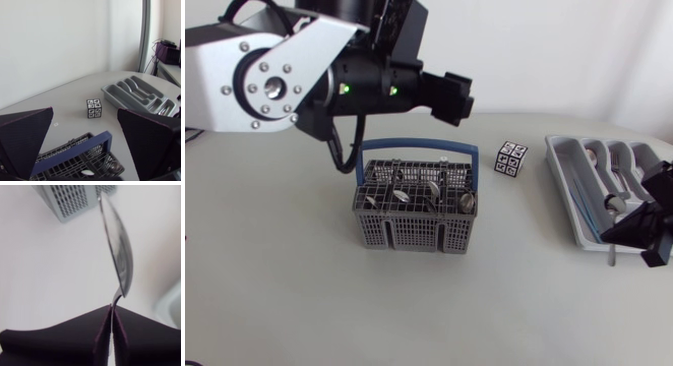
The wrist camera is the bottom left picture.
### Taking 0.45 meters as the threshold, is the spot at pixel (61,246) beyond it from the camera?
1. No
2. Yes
1

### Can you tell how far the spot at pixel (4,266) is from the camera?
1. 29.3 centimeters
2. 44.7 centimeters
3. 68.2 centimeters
1

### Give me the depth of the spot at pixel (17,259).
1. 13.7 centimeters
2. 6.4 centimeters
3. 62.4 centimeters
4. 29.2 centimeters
4

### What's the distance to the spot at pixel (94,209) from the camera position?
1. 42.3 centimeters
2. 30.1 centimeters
2

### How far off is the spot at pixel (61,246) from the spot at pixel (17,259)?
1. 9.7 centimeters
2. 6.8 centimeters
1

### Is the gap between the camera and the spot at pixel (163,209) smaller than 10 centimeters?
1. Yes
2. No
2

